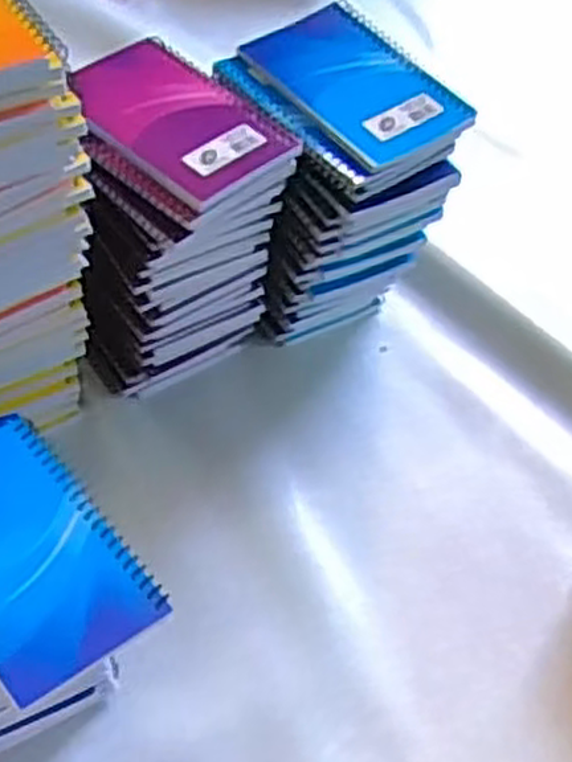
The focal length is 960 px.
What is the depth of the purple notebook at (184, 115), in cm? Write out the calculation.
Endpoints: (70, 75), (297, 155)
True span: about 13.8 cm
Span in pixels = sqrt((297 - 70)^2 + (155 - 75)^2) = 241 px
Distance from the camera = focal length * true span / span in pixels = 960 * 13.8 / 241 = 55.0 cm
